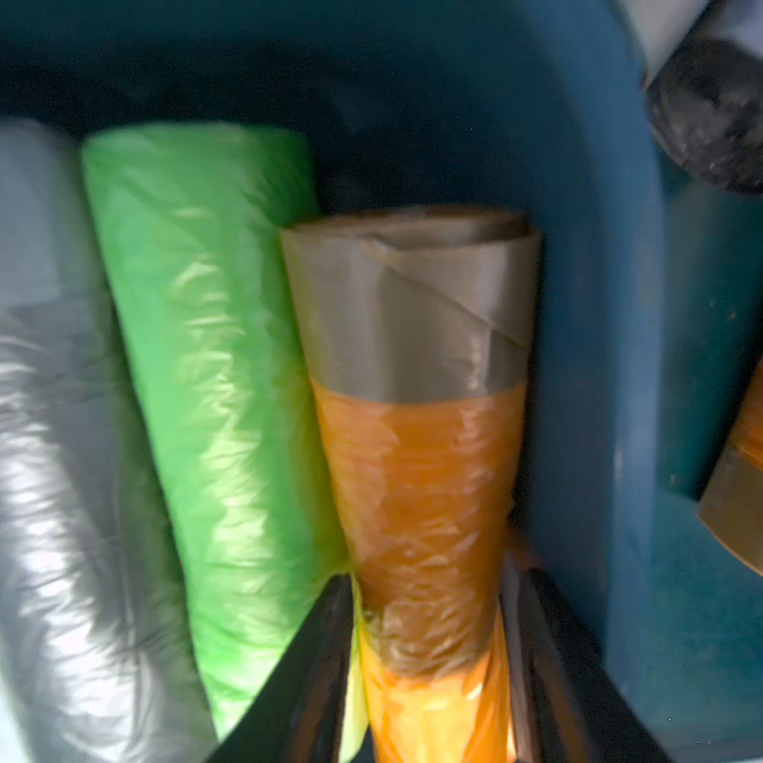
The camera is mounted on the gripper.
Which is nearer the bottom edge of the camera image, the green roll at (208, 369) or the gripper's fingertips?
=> The gripper's fingertips are closer to the bottom edge than the green roll at (208, 369).
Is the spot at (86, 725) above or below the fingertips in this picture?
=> In the picture, the spot at (86, 725) is below the fingertips.
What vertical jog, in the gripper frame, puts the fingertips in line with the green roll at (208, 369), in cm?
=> It's 5.0 cm up in the gripper's frame.
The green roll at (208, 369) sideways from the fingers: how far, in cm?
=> About 4.6 cm left.
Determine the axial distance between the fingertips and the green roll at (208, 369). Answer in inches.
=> It's 0.4 in.
